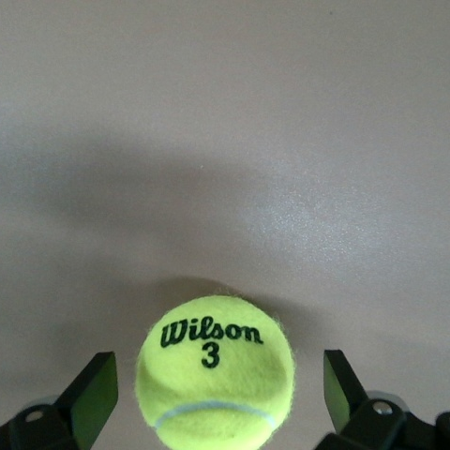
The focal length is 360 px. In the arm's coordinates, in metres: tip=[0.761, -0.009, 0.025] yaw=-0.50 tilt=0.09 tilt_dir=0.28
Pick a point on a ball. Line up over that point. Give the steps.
Ball: at (216, 366)
Where the gripper would land: (220, 358)
Gap right in the picture ≈ -0.001 m
Gap up in the picture ≈ 0.010 m (measured in the arm's xy plane; from this camera angle, the point appears below the landing spot)
Picture right, in the arm's axes = (cos(yaw), sin(yaw)) = (cos(-0.50), sin(-0.50)) = (0.878, -0.479)
Picture up, in the arm's axes = (-sin(yaw), cos(yaw)) = (0.479, 0.878)
Move = gap right × picture right + gap up × picture up = -0.001 × (0.878, -0.479) + 0.010 × (0.479, 0.878) = (0.004, 0.009) m
New position = tip + move = (0.761, -0.009) + (0.004, 0.009) = (0.765, 0.000) m
Distance to move = √(0.004² + 0.009²) = 0.010 m
Lined up already (within 0.02 m)? 0.010 < 0.02, so yes
